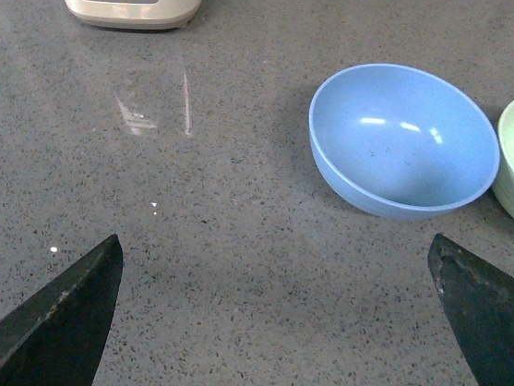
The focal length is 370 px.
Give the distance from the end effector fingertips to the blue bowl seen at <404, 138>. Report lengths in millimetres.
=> Around 253 millimetres.
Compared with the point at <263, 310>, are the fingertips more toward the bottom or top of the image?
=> Top.
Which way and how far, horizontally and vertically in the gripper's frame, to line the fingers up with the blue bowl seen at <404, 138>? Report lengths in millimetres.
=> 133 millimetres right; 63 millimetres down.
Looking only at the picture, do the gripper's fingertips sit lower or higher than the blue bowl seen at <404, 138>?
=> Lower.
